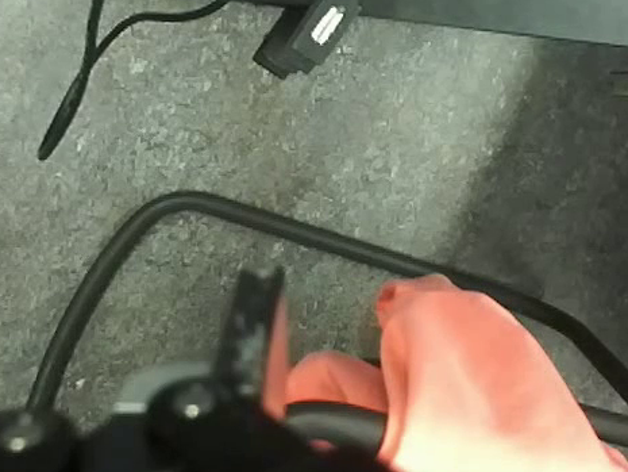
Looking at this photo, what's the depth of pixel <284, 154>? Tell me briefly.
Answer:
About 4 ft.
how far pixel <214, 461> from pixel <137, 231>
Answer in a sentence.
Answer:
I get 4 ft.
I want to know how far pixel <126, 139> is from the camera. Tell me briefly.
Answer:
4 ft or so.
